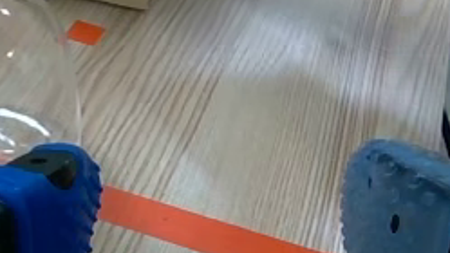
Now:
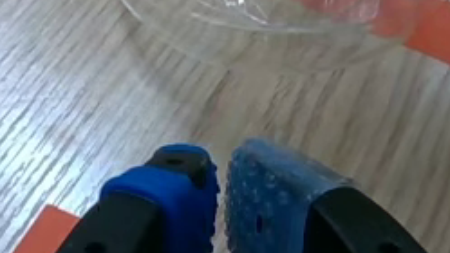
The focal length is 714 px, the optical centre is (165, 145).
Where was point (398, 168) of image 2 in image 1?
out of view
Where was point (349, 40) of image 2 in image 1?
hidden
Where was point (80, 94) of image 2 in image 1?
out of view
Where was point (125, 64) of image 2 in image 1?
out of view
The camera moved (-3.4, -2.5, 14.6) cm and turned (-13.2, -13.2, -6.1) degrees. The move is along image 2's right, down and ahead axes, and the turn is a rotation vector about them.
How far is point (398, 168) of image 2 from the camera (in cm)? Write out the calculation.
In image 1: out of view, so can't triangulate
Depth ≈ 16.2 cm
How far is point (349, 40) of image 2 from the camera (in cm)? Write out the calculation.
In image 1: hidden, so can't triangulate
Depth ≈ 18.0 cm
